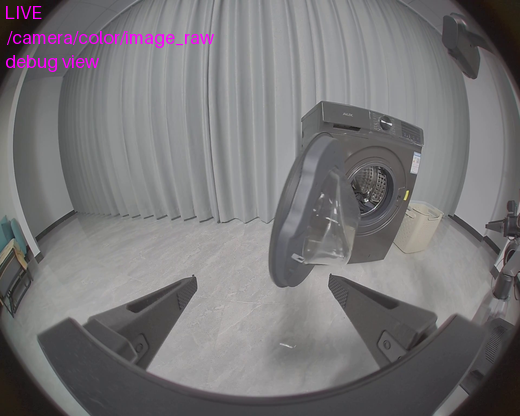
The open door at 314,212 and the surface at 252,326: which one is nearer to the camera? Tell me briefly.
Should be the open door at 314,212.
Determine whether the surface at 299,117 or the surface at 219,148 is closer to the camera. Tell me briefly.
Pretty sure it's the surface at 299,117.
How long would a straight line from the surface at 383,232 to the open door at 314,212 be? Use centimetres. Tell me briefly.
Looks like 70.3 cm.
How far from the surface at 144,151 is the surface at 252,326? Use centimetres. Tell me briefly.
It comes to 155.3 cm.
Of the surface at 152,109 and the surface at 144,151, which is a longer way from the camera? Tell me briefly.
The surface at 144,151, by depth.
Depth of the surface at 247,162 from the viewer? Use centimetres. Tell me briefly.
About 104.5 cm from the camera.
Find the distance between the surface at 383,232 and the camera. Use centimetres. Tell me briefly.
That's 62.6 cm.
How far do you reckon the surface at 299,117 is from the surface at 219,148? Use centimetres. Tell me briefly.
Looks like 63.2 cm.
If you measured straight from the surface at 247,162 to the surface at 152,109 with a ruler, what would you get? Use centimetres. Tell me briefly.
approx 95.1 cm
